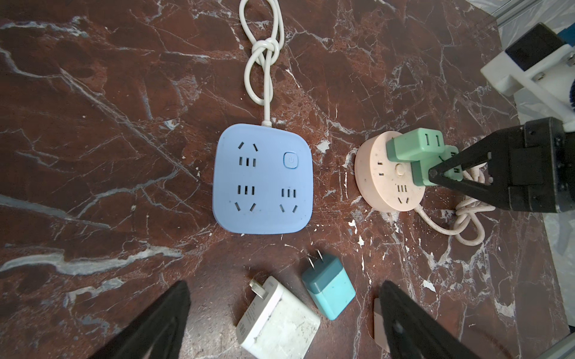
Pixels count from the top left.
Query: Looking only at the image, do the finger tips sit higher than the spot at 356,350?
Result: yes
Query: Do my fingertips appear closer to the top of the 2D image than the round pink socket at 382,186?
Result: no
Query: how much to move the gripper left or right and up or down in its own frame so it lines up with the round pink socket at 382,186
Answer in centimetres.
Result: 12 cm right; 3 cm down
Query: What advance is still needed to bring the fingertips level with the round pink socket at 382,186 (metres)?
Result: 0.16 m
